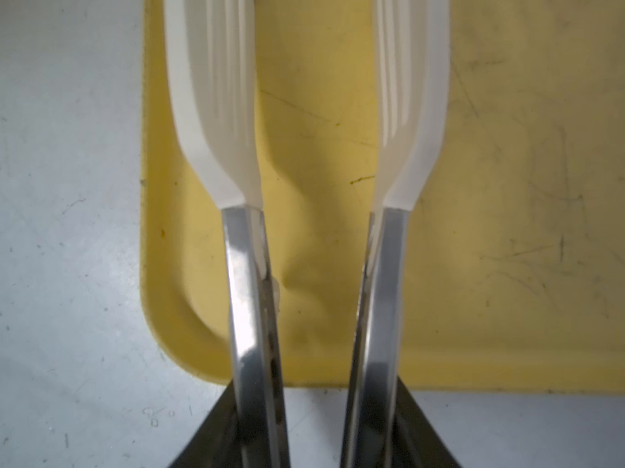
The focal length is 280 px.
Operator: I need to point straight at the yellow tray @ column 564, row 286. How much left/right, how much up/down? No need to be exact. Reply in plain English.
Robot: Move 10 cm to the right and 2 cm up to align with the yellow tray @ column 564, row 286.
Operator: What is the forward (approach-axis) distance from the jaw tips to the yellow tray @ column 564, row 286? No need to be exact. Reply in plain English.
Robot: Estimated 3 cm.
